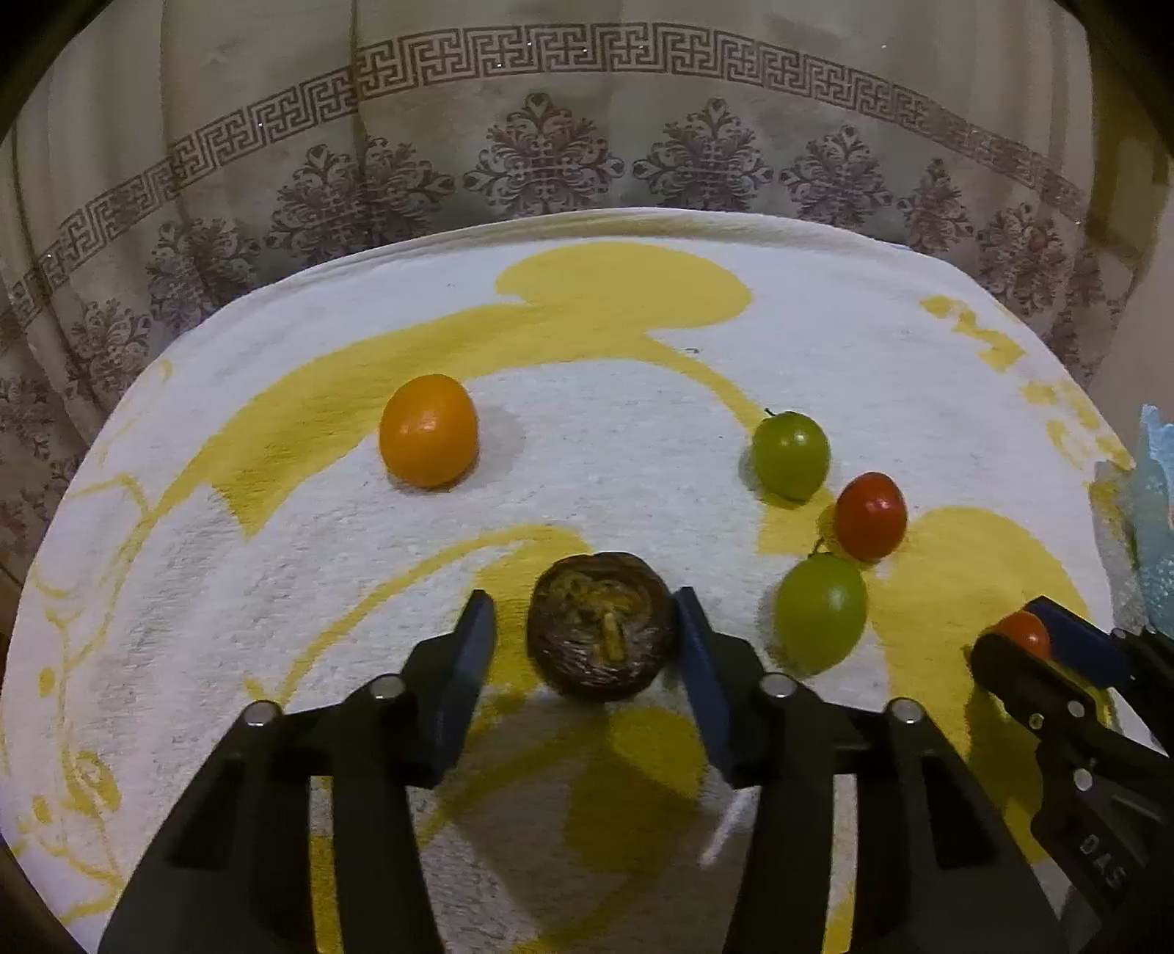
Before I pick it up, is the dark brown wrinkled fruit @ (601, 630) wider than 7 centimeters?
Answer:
no
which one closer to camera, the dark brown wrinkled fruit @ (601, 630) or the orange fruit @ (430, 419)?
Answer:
the dark brown wrinkled fruit
